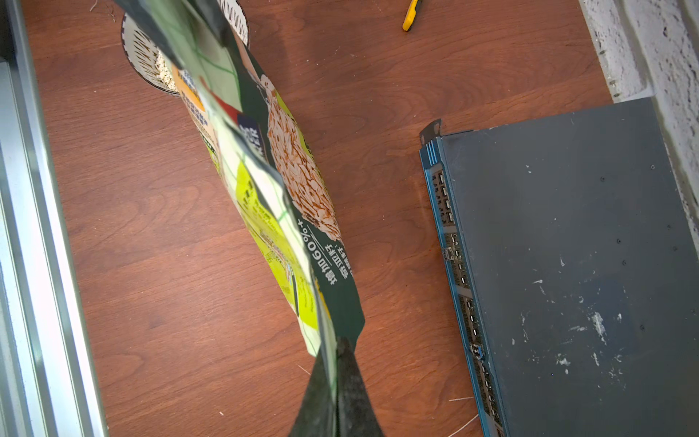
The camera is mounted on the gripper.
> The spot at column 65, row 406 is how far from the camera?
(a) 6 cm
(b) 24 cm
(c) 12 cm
(b) 24 cm
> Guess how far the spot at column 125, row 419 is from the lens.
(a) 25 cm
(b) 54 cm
(a) 25 cm
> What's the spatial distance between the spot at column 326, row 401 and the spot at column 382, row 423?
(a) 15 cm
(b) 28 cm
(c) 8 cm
(b) 28 cm
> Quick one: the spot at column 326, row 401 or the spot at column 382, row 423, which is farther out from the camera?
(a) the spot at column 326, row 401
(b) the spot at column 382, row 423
(b) the spot at column 382, row 423
